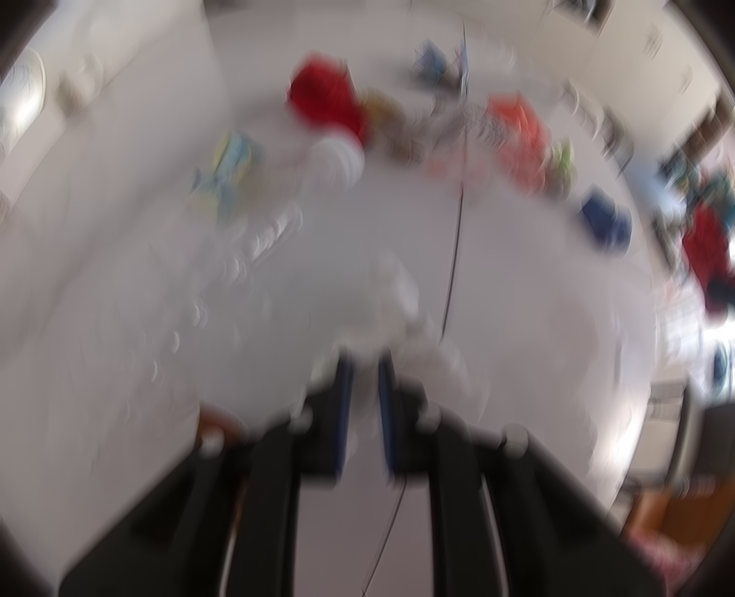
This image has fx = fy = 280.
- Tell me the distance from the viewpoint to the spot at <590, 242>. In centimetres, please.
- 17.6 cm
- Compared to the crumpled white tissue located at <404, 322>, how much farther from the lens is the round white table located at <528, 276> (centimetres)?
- 3.8 cm
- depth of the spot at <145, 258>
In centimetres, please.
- 14.5 cm
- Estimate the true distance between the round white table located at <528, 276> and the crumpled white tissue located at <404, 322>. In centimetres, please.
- 10.0 cm
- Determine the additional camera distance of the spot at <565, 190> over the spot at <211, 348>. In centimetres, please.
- 5.0 cm
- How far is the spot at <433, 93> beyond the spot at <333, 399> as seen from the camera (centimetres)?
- 13.0 cm
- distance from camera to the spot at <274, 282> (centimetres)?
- 14.6 cm
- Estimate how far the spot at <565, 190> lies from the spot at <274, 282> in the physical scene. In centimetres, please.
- 23.8 cm
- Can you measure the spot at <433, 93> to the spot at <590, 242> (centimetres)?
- 19.9 cm
